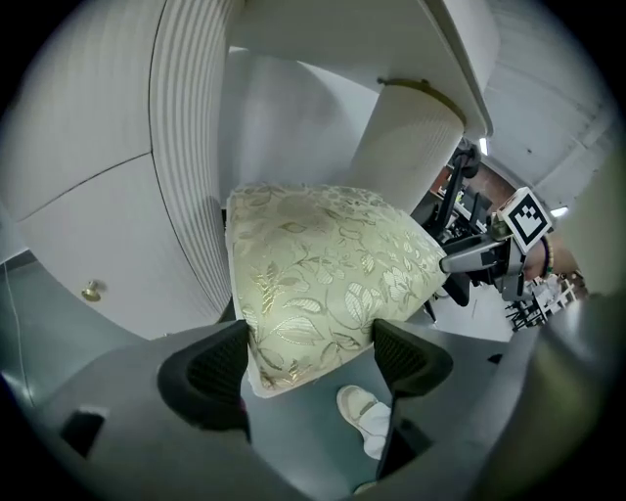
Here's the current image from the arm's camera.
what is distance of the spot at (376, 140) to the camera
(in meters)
approximately 0.346 meters
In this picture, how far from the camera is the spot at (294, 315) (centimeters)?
approximately 8.9 centimeters
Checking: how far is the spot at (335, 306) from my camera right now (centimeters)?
approximately 9.9 centimeters
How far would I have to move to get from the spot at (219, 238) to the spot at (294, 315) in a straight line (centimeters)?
approximately 29.9 centimeters
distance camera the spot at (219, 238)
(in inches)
approximately 11.9 inches
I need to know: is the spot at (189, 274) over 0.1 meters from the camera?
yes
